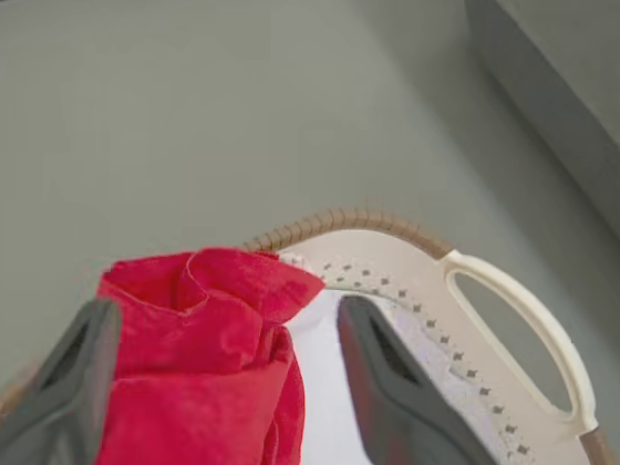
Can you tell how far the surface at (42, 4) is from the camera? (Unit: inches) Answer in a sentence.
Judging by eye, the surface at (42, 4) is 20.7 inches from the camera.
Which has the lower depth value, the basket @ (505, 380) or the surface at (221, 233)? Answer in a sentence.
Checking the basket @ (505, 380) against the surface at (221, 233), the one with less depth is the basket @ (505, 380).
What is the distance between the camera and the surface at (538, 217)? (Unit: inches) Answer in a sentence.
Looking through the camera, the surface at (538, 217) is about 21.8 inches away.
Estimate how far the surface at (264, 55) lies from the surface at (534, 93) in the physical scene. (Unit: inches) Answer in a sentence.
The direct distance between the surface at (534, 93) and the surface at (264, 55) works out to 10.0 inches.
